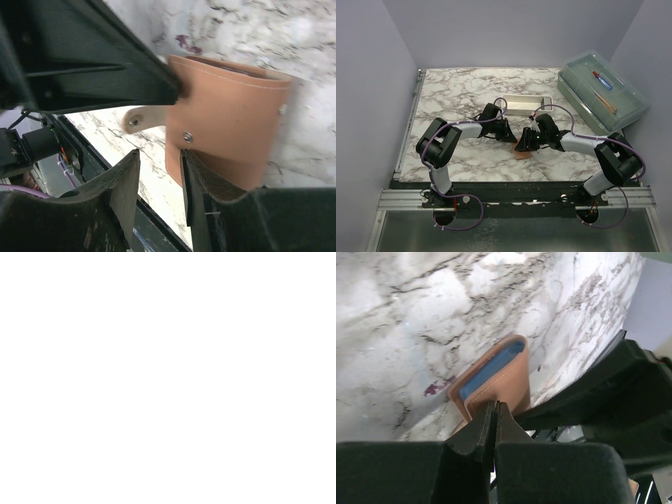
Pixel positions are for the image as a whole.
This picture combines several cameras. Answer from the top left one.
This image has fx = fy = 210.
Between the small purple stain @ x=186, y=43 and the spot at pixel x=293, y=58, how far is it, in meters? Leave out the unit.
0.07
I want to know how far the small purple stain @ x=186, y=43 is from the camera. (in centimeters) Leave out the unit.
15
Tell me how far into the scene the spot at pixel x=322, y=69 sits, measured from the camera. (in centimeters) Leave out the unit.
10
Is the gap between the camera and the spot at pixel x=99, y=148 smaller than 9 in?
no
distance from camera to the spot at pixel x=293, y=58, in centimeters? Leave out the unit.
10
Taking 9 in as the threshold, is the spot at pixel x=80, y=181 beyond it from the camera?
yes
